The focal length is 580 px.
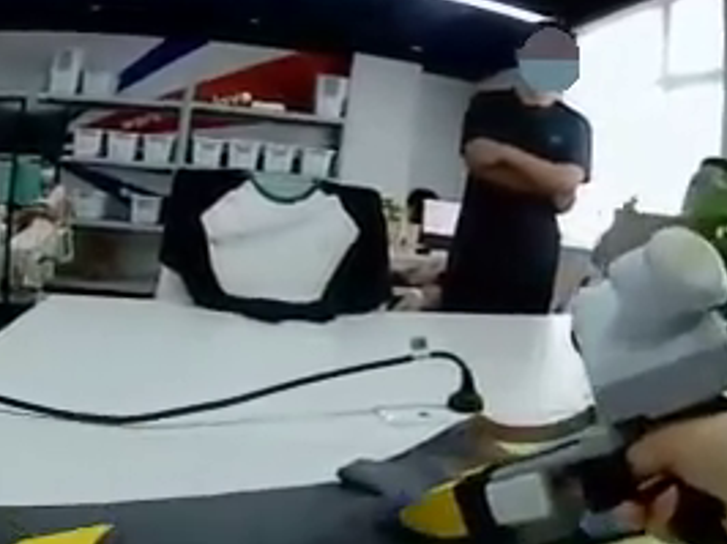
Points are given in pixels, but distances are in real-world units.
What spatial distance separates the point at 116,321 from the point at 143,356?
0.637ft

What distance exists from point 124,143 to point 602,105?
3.964 meters

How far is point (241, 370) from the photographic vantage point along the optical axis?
0.638 m

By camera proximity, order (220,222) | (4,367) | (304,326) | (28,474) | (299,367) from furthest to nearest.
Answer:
(220,222)
(304,326)
(299,367)
(4,367)
(28,474)

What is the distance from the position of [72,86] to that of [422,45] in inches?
131.29

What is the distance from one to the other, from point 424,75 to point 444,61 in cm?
24.7

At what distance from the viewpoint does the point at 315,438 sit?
0.458 metres

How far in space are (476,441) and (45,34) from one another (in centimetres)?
565.4

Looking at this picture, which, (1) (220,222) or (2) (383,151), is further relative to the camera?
(2) (383,151)

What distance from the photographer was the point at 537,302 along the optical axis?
1.856 m

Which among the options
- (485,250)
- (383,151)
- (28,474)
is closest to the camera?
(28,474)

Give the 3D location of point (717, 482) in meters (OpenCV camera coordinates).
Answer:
(0.133, 0.082, 0.179)

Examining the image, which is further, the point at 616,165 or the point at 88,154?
the point at 88,154

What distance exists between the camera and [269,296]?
109.8 cm

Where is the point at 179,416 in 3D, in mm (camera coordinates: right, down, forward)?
(-162, 123, 469)

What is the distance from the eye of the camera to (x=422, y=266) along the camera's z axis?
120.50 inches

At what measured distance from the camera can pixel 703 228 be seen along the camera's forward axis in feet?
3.032

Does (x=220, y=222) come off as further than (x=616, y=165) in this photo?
No

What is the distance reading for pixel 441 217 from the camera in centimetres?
359.9

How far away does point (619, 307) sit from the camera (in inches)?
8.47

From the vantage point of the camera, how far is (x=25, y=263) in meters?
3.493

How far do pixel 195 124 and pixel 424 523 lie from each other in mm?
5093

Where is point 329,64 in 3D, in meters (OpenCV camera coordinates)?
(-0.364, -1.971, 5.246)
